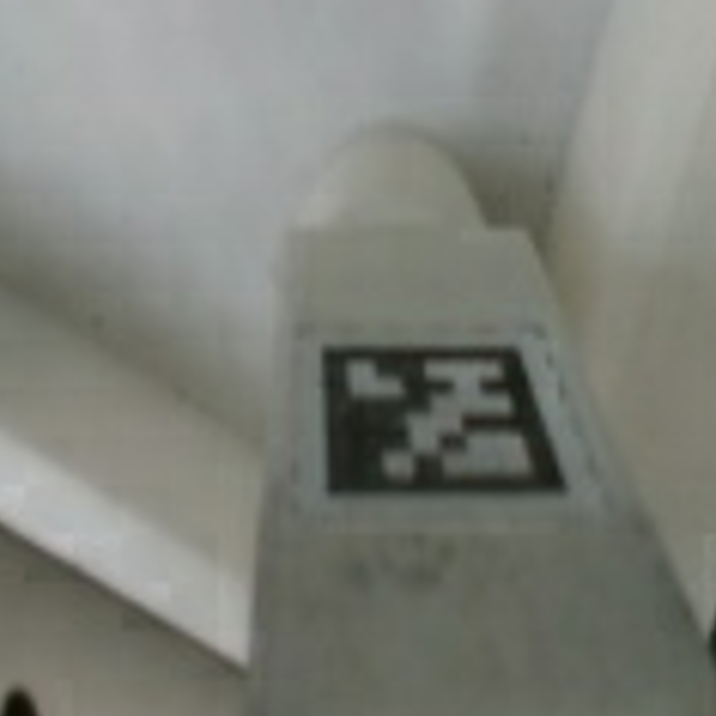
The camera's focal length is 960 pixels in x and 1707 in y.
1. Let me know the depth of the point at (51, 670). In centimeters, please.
13.4 centimeters
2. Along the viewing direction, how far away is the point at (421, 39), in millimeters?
139 millimeters
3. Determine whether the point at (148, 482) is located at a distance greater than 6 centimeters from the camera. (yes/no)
yes
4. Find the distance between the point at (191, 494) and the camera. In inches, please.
5.4 inches
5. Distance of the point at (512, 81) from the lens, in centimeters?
14.1 centimeters
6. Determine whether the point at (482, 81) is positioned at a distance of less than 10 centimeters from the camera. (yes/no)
no
